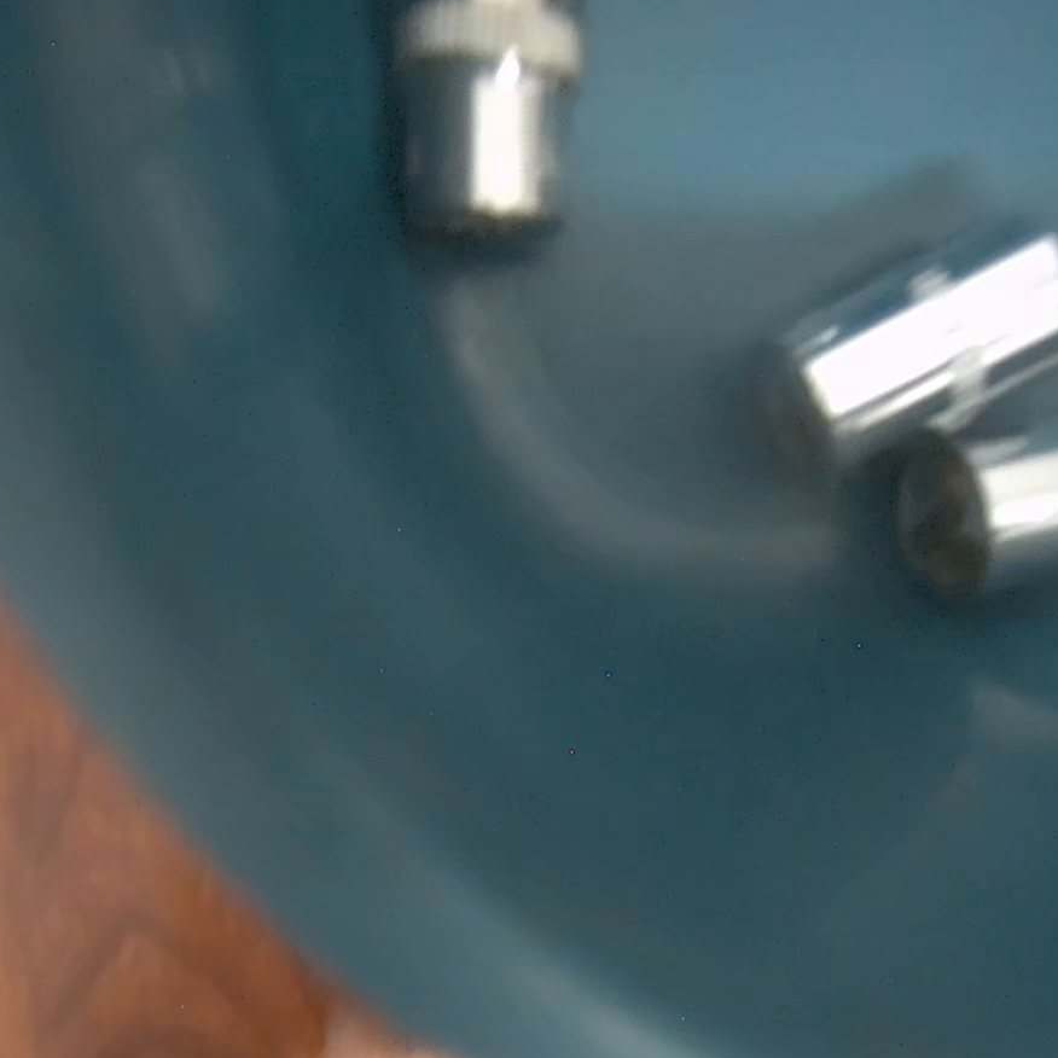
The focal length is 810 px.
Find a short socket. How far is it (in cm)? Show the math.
Location: (1023, 510)
Opposite edges: (1038, 427), (1055, 578)
Apparent size = sqrt((1055 - 1038)^2 + (578 - 427)^2) = 152 px
Real size ≈ 1.4 cm
Depth = focal length * real size / apparent size = 810 * 1.4 / 152 = 7.5 cm
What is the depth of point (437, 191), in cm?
6.6
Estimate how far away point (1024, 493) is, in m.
0.08
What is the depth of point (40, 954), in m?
0.10
